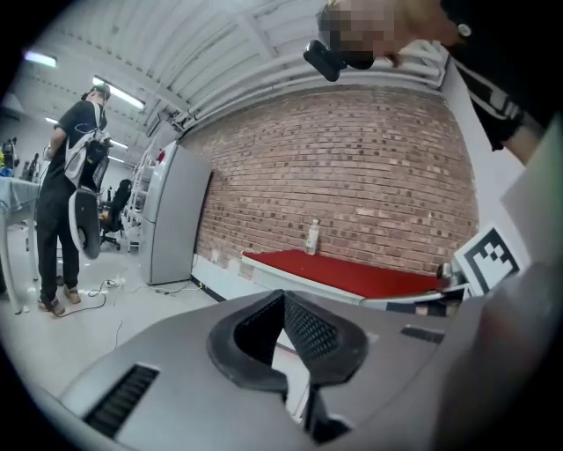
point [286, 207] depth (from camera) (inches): 42
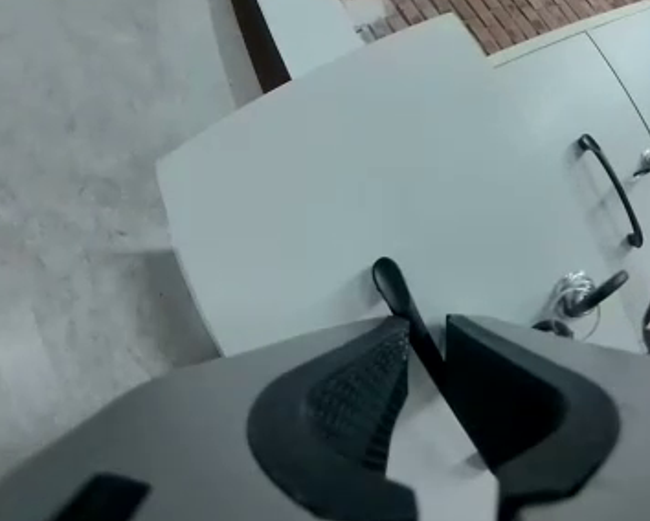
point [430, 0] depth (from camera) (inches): 24
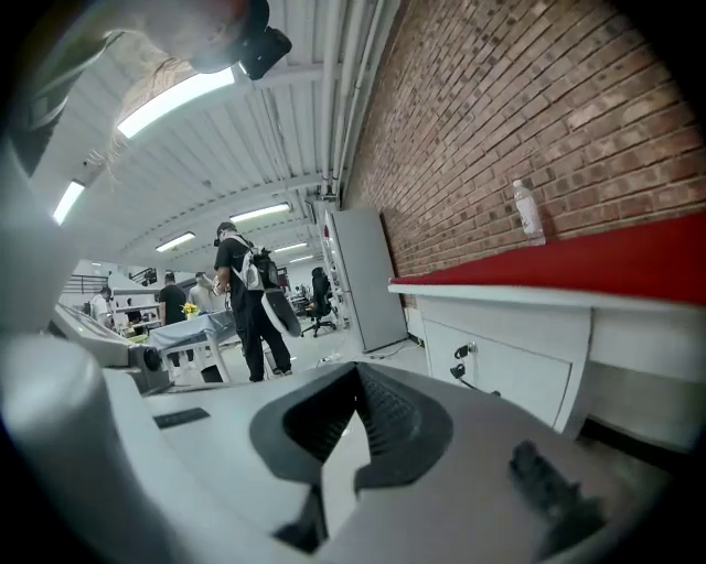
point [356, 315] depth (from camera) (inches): 64
